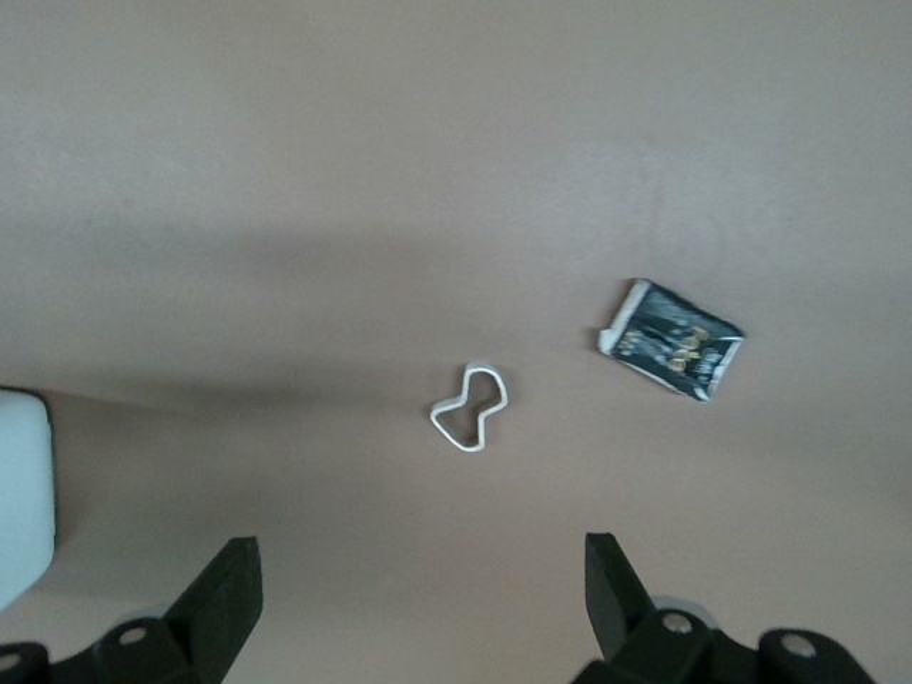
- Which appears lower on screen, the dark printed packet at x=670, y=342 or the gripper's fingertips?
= the gripper's fingertips
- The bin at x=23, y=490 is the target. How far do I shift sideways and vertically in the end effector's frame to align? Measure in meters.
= left by 0.277, then down by 0.061
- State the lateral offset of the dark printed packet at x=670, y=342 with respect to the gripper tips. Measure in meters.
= right by 0.142
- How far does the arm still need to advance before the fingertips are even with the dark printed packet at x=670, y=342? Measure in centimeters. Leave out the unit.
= 17.8
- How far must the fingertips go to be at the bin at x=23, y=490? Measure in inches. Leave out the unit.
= 13.6
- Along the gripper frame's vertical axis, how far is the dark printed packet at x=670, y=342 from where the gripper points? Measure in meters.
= up by 0.040
